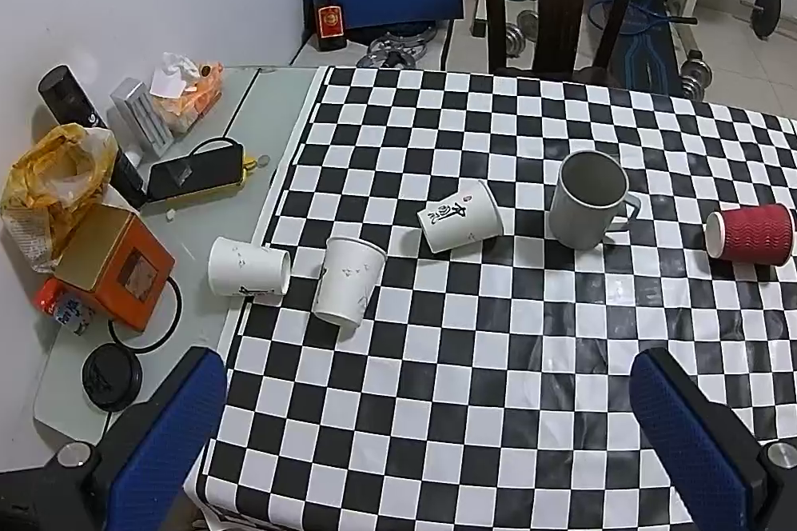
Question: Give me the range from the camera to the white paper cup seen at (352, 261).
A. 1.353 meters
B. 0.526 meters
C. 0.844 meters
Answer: B.

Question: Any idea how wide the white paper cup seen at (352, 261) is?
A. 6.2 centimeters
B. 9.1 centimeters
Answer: A.

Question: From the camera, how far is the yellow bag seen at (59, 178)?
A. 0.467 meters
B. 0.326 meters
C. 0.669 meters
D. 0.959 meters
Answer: A.

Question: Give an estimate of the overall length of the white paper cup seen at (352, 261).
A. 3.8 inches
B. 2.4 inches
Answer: A.

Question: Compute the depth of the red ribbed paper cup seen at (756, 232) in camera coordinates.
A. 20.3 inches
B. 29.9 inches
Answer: A.

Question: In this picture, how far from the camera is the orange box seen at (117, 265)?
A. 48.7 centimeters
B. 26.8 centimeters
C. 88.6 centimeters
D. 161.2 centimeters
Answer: A.

